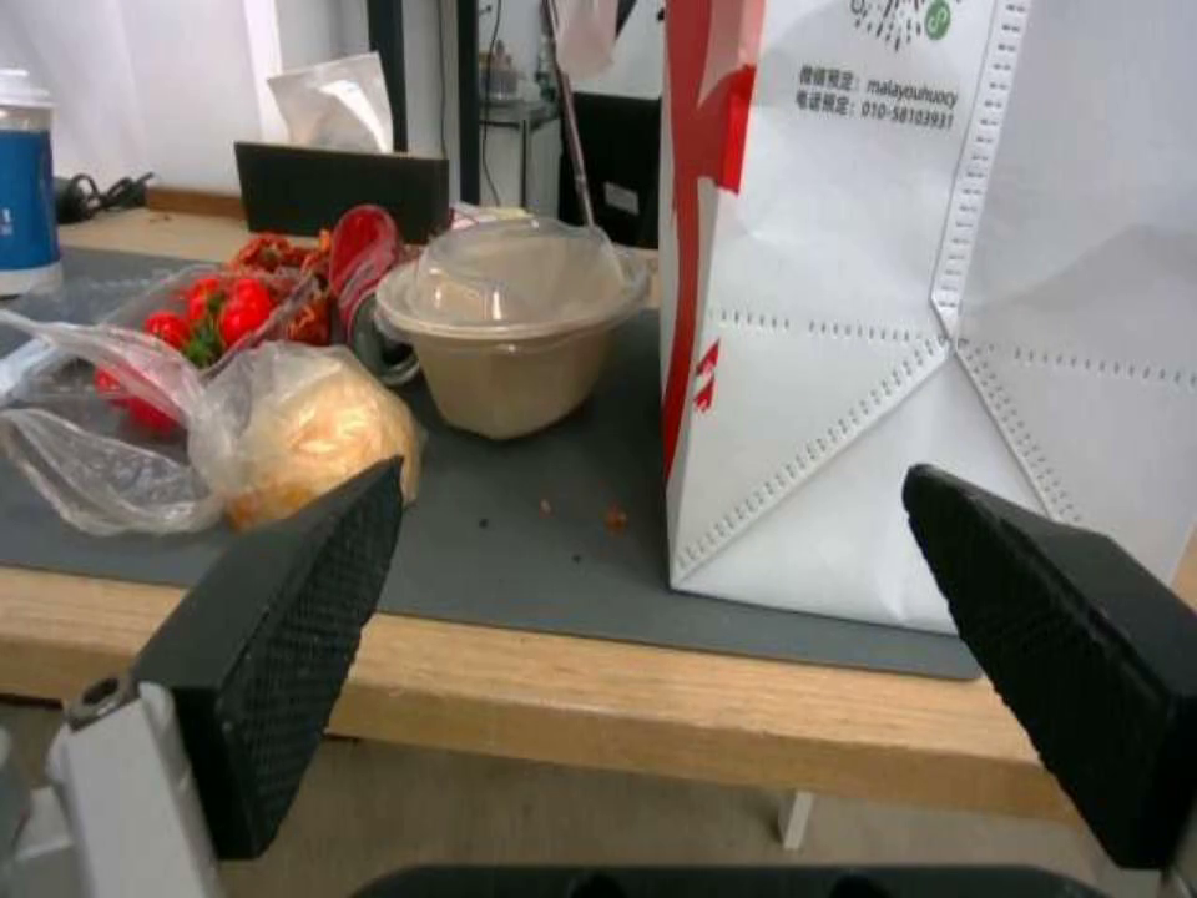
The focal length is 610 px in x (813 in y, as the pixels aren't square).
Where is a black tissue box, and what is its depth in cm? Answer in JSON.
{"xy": [343, 187], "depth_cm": 71.6}
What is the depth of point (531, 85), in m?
2.090
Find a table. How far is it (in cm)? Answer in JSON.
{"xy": [698, 724], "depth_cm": 22.7}
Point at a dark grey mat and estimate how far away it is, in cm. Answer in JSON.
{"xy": [538, 563], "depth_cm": 28.8}
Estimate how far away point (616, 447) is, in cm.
38.1
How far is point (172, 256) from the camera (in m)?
0.612
